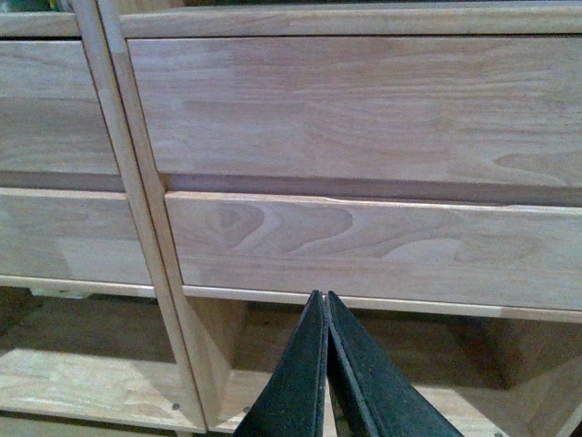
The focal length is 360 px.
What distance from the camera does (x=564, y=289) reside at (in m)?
0.41

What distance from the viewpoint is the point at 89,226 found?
0.44 meters

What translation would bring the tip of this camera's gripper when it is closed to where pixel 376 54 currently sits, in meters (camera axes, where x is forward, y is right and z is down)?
(0.195, 0.062, -0.161)

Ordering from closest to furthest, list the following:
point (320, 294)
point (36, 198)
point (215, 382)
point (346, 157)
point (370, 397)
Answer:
point (370, 397), point (320, 294), point (346, 157), point (36, 198), point (215, 382)

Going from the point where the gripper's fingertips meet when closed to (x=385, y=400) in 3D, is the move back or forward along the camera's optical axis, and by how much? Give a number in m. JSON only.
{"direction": "back", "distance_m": 0.038}

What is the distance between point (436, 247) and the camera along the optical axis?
397 mm

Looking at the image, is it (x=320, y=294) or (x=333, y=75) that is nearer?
(x=320, y=294)

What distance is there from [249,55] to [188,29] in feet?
0.18

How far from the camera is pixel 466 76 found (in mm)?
296

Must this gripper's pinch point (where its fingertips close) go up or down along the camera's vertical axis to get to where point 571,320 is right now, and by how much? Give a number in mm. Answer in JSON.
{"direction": "down", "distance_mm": 95}

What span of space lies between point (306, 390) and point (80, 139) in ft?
1.32

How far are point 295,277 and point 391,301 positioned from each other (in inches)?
4.83

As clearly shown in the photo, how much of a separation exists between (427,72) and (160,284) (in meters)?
0.40

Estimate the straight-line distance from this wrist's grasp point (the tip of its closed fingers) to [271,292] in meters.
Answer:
0.37

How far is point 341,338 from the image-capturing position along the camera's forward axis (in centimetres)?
7.8

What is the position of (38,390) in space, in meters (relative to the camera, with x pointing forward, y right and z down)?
(0.773, -0.544, 0.360)

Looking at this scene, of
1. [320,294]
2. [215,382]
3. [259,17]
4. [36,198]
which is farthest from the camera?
[215,382]

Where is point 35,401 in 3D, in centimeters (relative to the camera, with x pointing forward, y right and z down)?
(75.3, -53.6, 37.4)

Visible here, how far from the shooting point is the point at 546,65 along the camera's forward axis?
286mm

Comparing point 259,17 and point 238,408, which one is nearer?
point 259,17

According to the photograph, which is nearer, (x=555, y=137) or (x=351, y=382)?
(x=351, y=382)

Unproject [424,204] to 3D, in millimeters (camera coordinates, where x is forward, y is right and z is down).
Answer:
(374, 138, -19)

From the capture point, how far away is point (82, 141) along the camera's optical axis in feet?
1.24

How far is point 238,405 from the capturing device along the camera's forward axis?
0.70m

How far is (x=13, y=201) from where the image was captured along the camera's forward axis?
0.43 m

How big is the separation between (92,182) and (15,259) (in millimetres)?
196

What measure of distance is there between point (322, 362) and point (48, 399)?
0.92m
